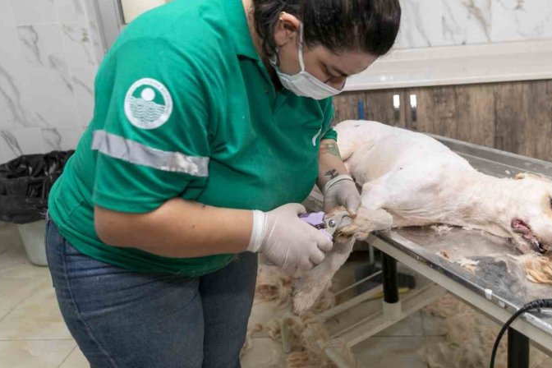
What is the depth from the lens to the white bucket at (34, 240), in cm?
261.7
